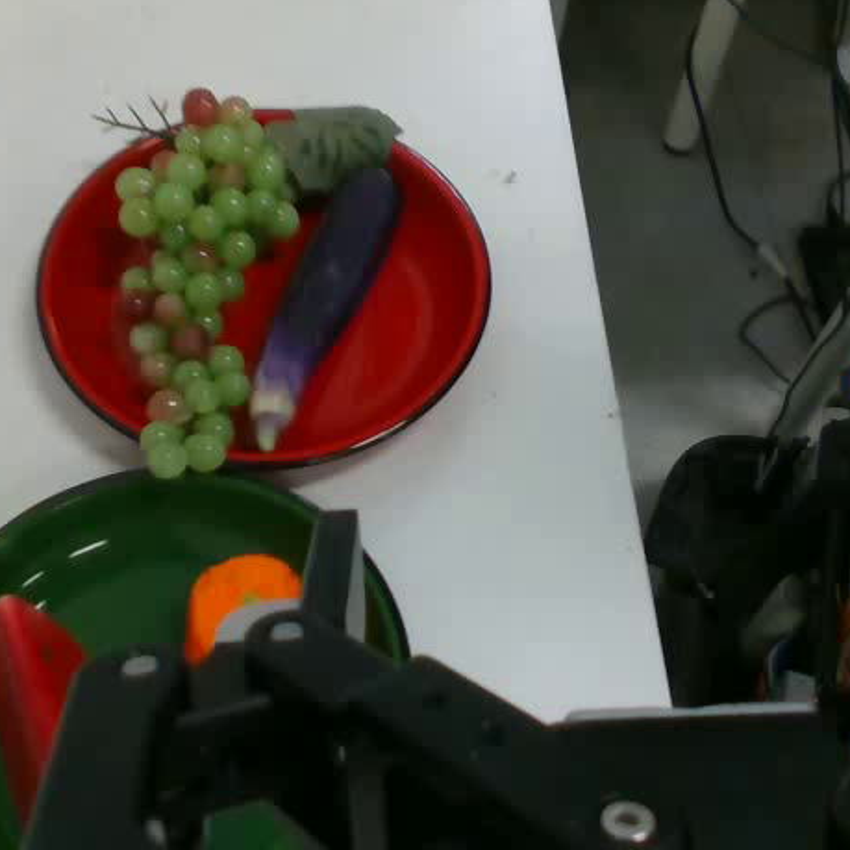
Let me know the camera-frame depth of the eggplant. 0.600 m
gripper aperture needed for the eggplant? 0.033 m
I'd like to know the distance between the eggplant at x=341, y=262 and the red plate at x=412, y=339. 0.058 m
